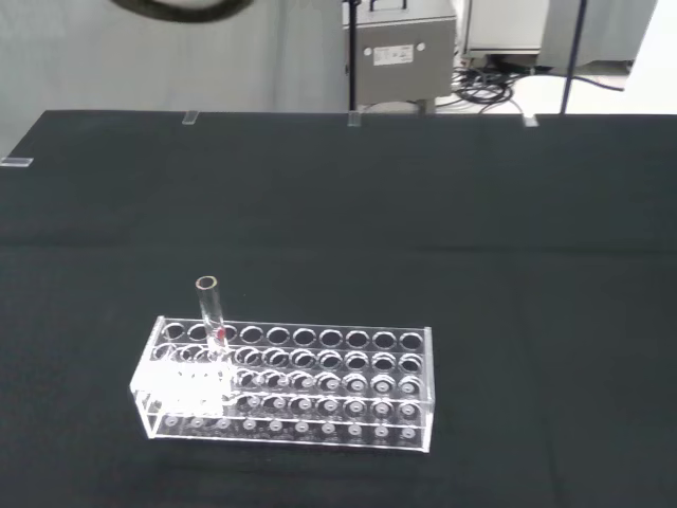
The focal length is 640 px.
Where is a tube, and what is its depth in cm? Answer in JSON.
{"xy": [212, 310], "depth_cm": 53.5}
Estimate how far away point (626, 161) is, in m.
0.923
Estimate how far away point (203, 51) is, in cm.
134.6
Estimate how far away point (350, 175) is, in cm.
90.2
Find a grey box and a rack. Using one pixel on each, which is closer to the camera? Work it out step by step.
Grey box: at (404, 50), depth ≈ 215.8 cm
Rack: at (287, 384), depth ≈ 58.8 cm
Comparison: 58.8 < 215.8
Closer to the camera: rack
